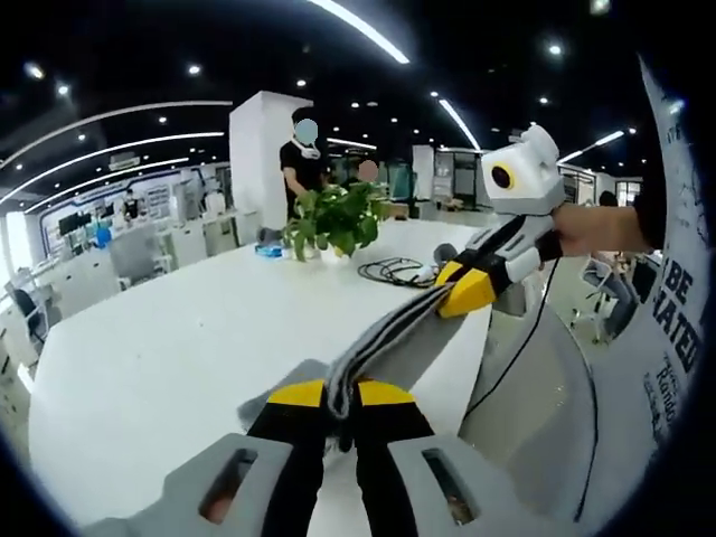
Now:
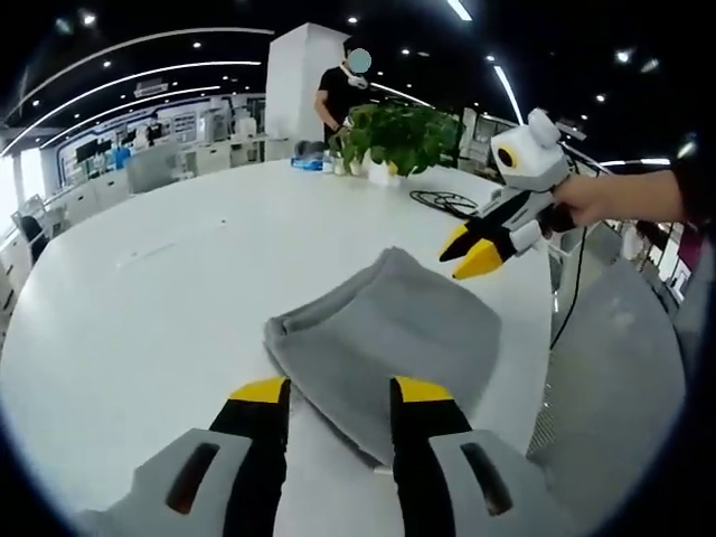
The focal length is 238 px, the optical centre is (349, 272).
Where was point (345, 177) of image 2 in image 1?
[300, 262]
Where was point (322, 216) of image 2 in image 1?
[278, 312]
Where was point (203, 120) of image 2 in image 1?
[175, 196]
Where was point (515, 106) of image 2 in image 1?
[468, 134]
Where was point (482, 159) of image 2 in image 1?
[448, 193]
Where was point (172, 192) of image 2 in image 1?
[156, 288]
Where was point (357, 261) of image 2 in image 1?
[302, 352]
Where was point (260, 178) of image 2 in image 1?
[229, 270]
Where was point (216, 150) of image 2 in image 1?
[190, 231]
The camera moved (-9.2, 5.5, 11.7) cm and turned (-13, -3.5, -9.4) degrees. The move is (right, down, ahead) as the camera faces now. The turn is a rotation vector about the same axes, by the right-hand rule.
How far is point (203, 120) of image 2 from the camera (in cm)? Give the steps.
Same point in image 1: (175, 196)
Lens distortion: too large to triangulate
Estimated depth: about 243.4 cm
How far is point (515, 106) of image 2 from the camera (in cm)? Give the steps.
Same point in image 1: (468, 134)
Lens distortion: too large to triangulate
Estimated depth: about 346.7 cm
